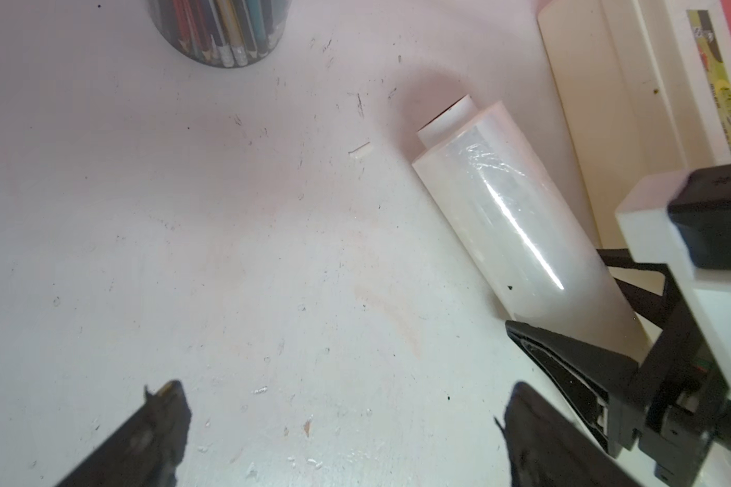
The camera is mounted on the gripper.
<question>Tell me how much farther the gripper must advance to line up with the glossy plastic wrap roll at column 480, row 168. In m, please. Return JSON.</question>
<answer>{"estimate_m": 0.136}</answer>
<question>Find the left/right offset of the glossy plastic wrap roll at column 480, row 168 relative to the tips of the gripper. In m, please. Return JSON. Use signs: + is right.</question>
<answer>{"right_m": 0.085}</answer>
